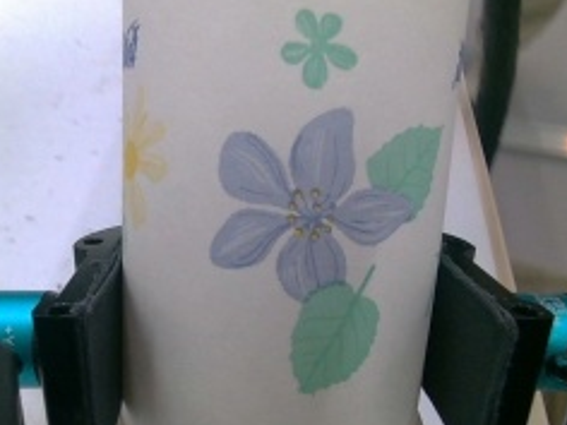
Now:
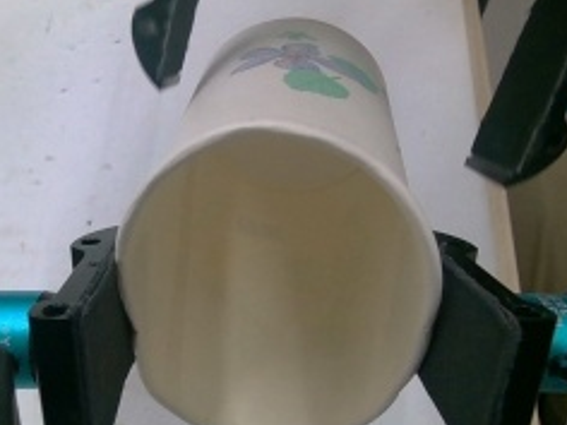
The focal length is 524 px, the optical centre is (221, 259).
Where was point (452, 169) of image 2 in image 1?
hidden
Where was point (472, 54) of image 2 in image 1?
[474, 165]
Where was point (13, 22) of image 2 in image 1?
[22, 97]
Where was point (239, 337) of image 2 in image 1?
[213, 345]
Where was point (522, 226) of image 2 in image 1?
hidden
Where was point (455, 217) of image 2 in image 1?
hidden
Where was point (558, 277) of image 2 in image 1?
out of view
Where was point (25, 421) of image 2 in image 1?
out of view
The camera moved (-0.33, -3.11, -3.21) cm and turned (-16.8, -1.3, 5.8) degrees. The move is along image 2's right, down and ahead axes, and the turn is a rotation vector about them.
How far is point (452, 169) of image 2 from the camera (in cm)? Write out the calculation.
Same point in image 1: hidden, so can't triangulate
Depth by eye: about 26.1 cm
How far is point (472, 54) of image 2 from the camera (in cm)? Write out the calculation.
Same point in image 1: (474, 165)
Lens distortion: small
Corrected for the turn = (474, 165) rotated by (16.8, 1.3, -5.8) degrees = (498, -40)
Parallax in y = -40 - 54 = -94 px
Pixels from centre = -40 - 259 = -299 px
Depth = (focal length * move down - pixels from centre * move ahead) / parallax = (524 * (-3.11) - (-299) * (-3.21)) / (-94) = (-1629.64 - 959.79) / (-94) = -2589.43 / (-94) = 27.5 cm
